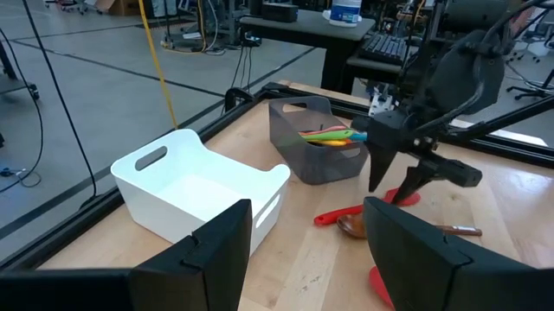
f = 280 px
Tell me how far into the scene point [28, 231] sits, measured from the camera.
About 132.0 centimetres.
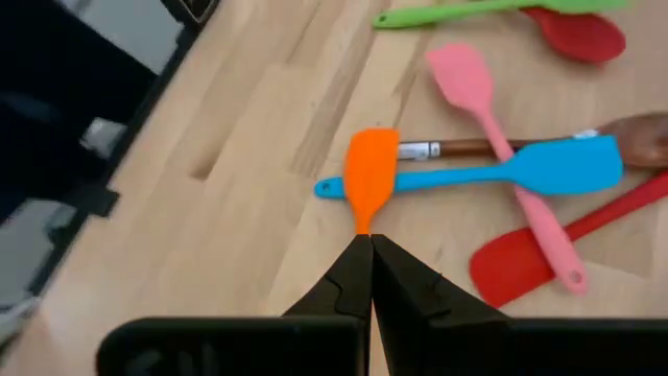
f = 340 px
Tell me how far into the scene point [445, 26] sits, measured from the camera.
About 30.9 centimetres.
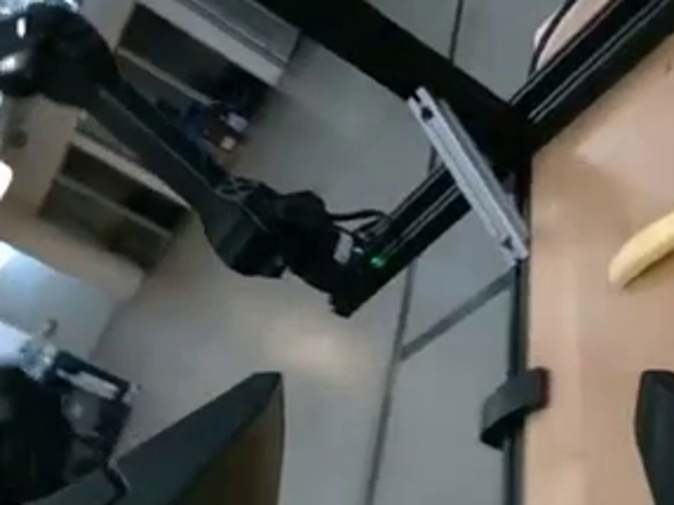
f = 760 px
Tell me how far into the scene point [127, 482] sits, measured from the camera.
About 7.1 centimetres.
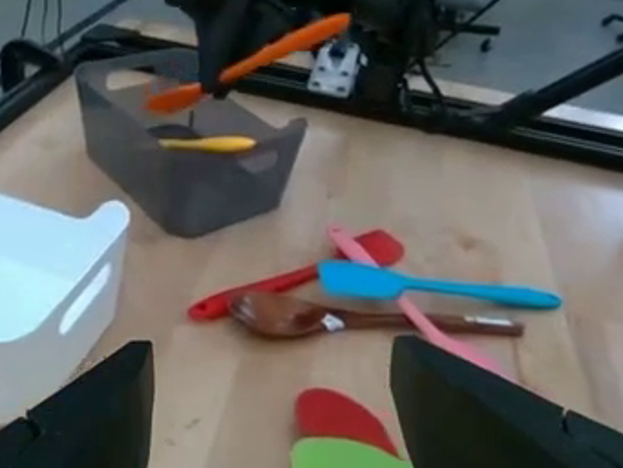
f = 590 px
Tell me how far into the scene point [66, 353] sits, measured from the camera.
About 32.1 centimetres.
